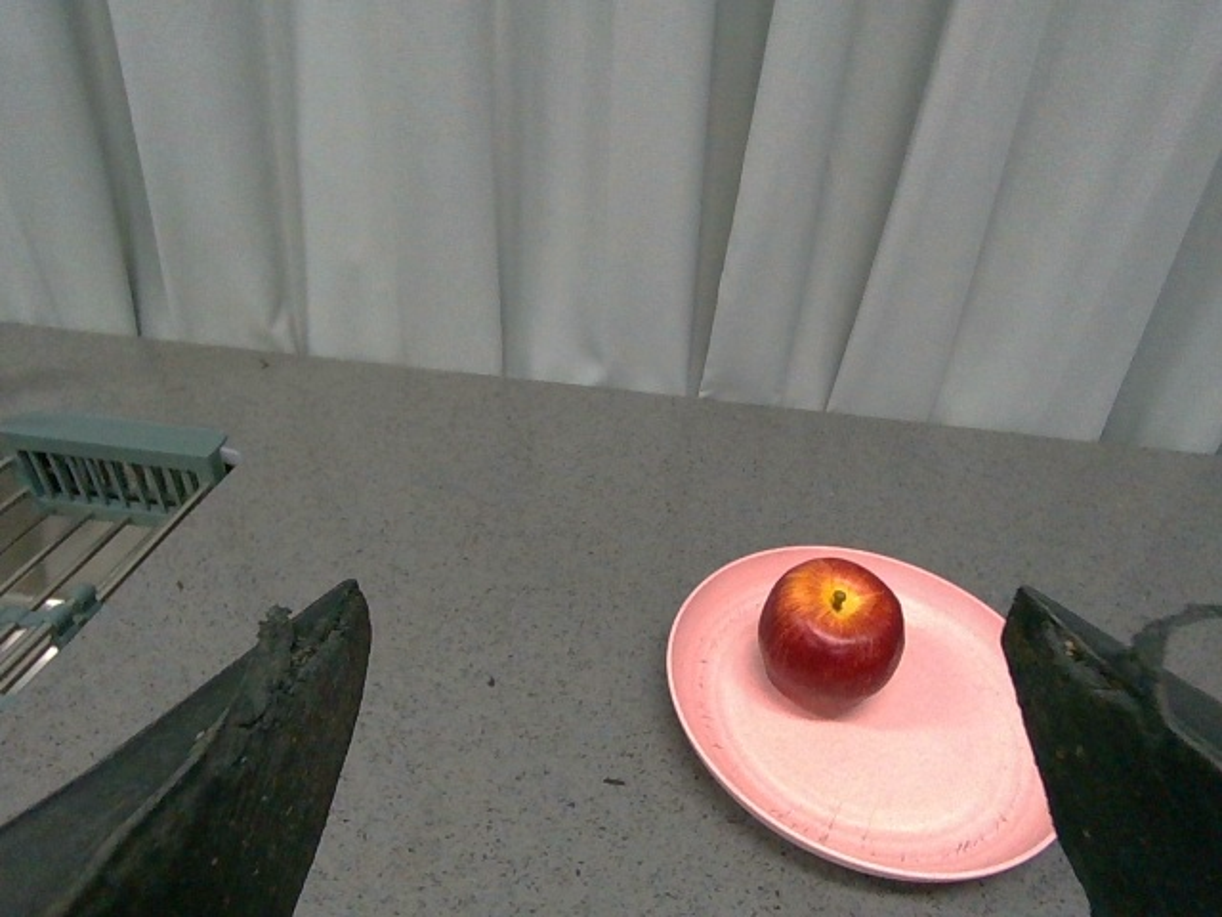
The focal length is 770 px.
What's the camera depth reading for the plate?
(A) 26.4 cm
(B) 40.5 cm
B
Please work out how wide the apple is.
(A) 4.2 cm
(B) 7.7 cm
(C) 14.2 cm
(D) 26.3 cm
B
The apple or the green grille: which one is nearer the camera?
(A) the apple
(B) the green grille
A
